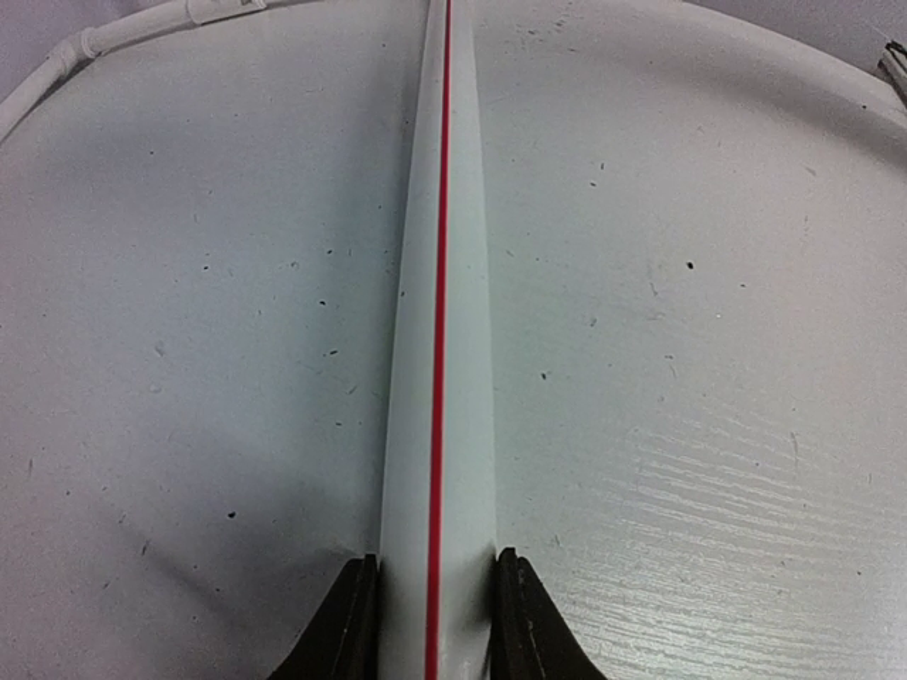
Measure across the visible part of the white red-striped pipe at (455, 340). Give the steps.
True size ≈ 2.5 cm
Edge pixels: (396, 339), (489, 341)
Size in pixels = √((489 - 396)² + (341 - 339)²) = 93 px
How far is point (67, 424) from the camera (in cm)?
12.3
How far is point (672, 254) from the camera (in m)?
0.146
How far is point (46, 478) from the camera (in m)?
0.113
